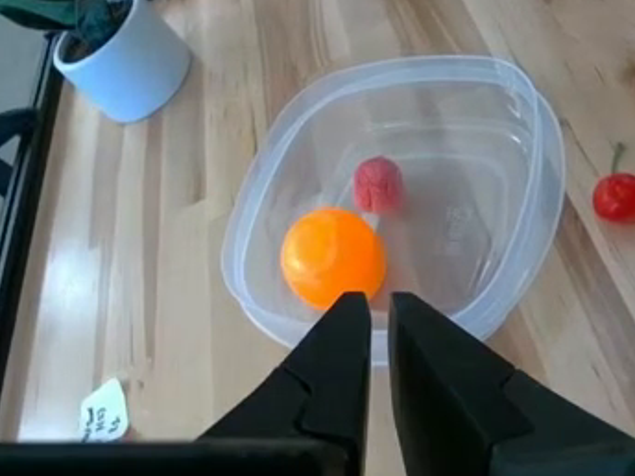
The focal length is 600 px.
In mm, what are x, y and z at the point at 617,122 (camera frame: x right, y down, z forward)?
(154, -59, 300)

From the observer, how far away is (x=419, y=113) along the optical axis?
37.1 cm

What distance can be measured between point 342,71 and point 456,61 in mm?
88

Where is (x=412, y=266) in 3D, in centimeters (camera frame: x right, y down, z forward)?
(5.1, 1.5, 31.7)

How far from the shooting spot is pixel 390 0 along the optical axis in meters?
0.445

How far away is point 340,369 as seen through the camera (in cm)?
7.5

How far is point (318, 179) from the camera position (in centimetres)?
38.4

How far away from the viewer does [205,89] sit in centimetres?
50.4

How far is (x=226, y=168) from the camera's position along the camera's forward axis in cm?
43.5

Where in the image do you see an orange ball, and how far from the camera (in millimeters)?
(333,257), 295 millimeters

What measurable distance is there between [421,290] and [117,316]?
216mm

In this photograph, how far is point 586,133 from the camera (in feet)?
1.005

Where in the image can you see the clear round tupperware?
(403, 196)

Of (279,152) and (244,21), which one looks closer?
(279,152)

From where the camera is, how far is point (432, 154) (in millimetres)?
349

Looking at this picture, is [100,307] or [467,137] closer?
[467,137]

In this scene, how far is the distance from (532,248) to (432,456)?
23.1 cm

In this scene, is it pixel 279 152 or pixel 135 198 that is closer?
pixel 279 152

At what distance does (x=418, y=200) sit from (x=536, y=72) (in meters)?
0.103
